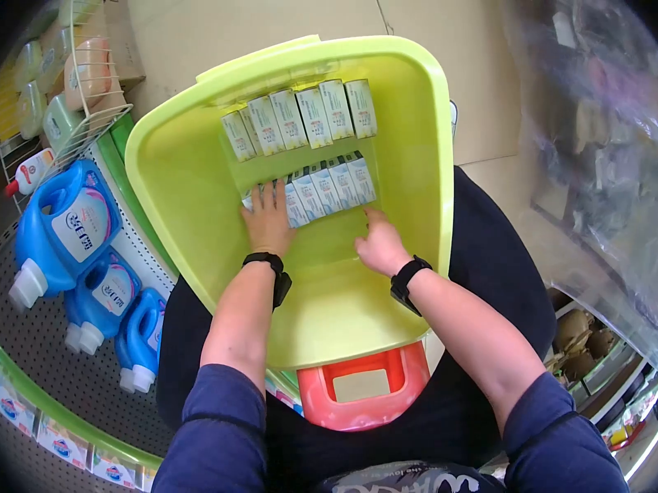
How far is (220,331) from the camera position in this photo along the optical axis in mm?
262

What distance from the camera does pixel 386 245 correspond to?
0.363m

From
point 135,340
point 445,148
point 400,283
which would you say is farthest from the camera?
point 135,340

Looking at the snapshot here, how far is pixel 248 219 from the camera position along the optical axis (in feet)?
1.527

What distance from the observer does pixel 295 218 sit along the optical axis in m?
0.516

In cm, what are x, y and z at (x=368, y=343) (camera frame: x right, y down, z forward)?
(7.6, 18.8, 46.2)

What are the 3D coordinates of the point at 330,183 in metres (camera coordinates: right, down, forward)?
(0.003, -0.122, 0.480)

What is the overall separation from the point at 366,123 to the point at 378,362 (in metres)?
0.662

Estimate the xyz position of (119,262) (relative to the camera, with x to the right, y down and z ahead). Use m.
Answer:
(-0.458, 0.029, 0.409)

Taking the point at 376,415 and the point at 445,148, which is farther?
the point at 376,415

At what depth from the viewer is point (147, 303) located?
1.450ft

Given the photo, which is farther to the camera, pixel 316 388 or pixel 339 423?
pixel 316 388

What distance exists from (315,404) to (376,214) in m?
0.385

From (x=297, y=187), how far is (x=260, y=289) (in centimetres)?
22.0

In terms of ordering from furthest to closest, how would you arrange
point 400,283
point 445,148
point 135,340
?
point 135,340, point 400,283, point 445,148

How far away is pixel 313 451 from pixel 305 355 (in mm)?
201

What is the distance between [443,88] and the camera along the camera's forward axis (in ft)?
0.688

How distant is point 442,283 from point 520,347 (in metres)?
0.132

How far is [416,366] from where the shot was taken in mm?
470

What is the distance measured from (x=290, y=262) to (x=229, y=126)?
1.263ft

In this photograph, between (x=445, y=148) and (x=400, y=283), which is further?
(x=400, y=283)

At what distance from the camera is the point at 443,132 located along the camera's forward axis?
0.237m

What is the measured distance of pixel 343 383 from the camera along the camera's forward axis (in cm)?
133.3
